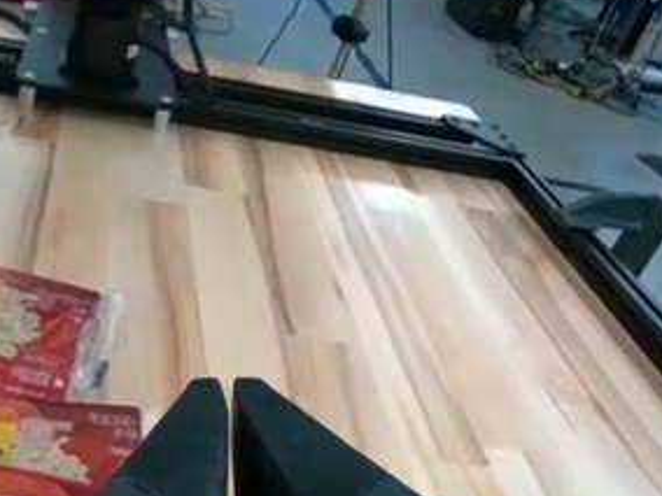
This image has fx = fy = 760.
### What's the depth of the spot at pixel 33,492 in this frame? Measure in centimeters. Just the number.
23.2

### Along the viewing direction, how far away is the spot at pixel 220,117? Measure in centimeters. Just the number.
61.1

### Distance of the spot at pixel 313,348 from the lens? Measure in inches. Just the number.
16.3

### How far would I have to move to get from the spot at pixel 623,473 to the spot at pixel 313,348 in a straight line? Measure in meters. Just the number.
0.165

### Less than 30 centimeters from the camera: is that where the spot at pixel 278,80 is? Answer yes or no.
No

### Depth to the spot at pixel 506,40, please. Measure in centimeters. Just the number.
457.6

